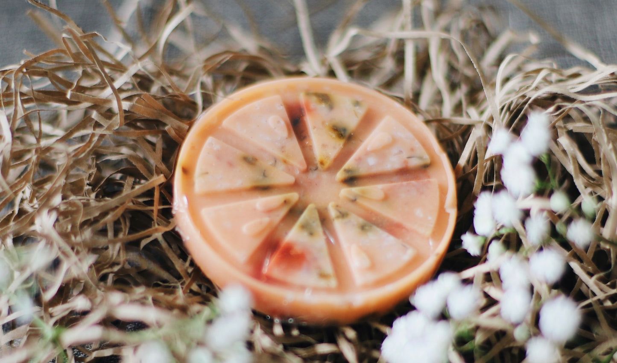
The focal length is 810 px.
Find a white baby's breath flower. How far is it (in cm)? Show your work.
Position in the image: (434, 294)
Endpoints: (417, 310), (456, 274)
Apparent size = √((456 − 417)² + (310 − 274)²) = 53 px
Physical size ≈ 1.3 cm
Distance = focal length × physical size ÷ apparent size = 810 × 1.3 ÷ 53 = 19.9 cm
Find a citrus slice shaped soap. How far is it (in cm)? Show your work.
Position in the image: (314, 199)
Endpoints: (176, 166), (453, 228)
Apparent size = √((453 − 176)² + (228 − 166)²) = 284 px
Physical size ≈ 7.2 cm
Distance = focal length × physical size ÷ apparent size = 810 × 7.2 ÷ 284 = 20.5 cm
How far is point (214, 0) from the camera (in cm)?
27.5
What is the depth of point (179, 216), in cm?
20.4
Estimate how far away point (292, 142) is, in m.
0.216
